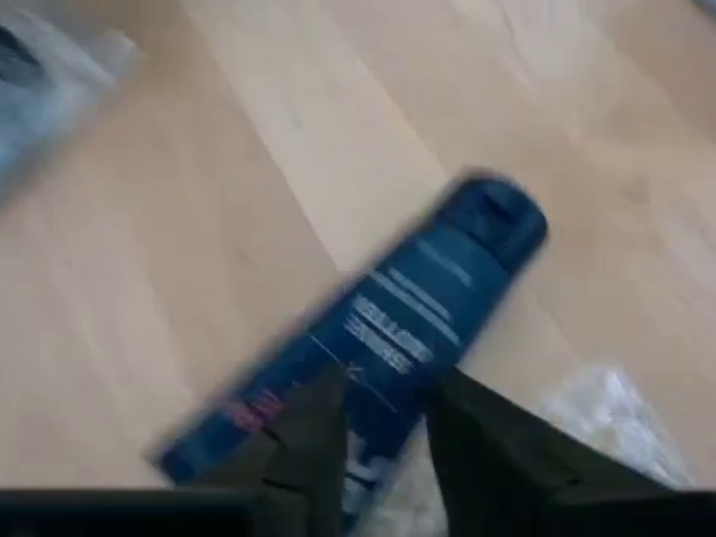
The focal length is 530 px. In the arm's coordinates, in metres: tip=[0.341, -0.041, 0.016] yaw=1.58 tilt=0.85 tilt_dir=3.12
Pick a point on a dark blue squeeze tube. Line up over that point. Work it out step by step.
Dark blue squeeze tube: at (371, 341)
Where the gripper would land: (387, 385)
Error right in the picture ≈ -0.003 m
Error up in the picture ≈ 0.008 m
Picture right, in the arm's axes = (cos(yaw), sin(yaw)) = (cos(1.58), sin(1.58)) = (-0.009, 1.000)
Picture up, in the arm's axes = (-sin(yaw), cos(yaw)) = (-1.000, -0.009)
Move = error right × picture right + error up × picture up = -0.003 × (-0.009, 1.000) + 0.008 × (-1.000, -0.009) = (-0.008, -0.003) m
Goal = tip + move = (0.341, -0.041) + (-0.008, -0.003) = (0.333, -0.044) m
Length of the move = √((-0.008)² + (-0.003)²) = 0.009 m
Lined up before the move (within 0.02 m)? 0.009 < 0.02, so yes
